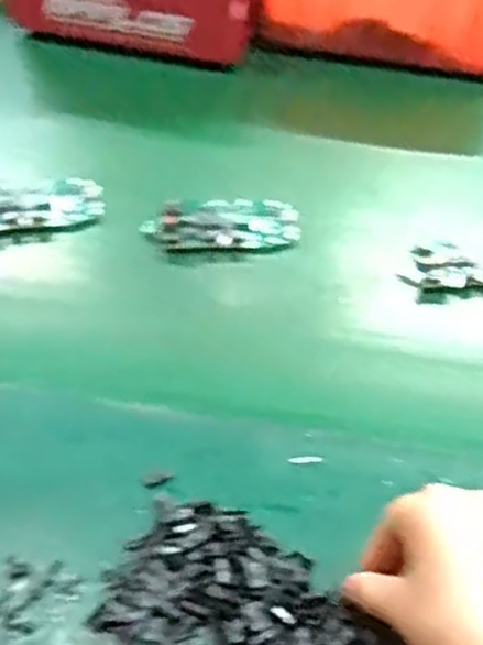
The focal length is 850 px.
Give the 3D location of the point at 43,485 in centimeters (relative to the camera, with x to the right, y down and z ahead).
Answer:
(-10.6, 8.9, 46.3)

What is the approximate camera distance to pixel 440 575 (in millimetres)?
331

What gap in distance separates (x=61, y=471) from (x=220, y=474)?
87 millimetres

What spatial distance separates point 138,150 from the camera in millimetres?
679

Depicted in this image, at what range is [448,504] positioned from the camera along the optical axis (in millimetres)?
350

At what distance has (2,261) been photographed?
60.3 centimetres

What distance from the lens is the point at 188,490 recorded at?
45.9cm

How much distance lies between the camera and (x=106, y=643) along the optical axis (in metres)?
0.399

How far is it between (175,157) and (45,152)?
0.311 feet

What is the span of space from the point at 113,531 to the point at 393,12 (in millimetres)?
469

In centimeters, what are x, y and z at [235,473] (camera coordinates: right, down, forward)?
(-0.3, 8.4, 47.0)

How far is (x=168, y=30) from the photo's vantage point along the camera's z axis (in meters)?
0.723

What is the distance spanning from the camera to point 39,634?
40.6 centimetres

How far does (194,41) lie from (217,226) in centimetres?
20.5

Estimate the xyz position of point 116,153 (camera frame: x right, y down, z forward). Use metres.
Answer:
(-0.090, -0.120, 0.676)

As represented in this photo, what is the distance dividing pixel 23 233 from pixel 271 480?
25.8 centimetres

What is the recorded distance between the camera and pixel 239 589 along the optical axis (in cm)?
40.7

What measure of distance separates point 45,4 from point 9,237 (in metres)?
0.223
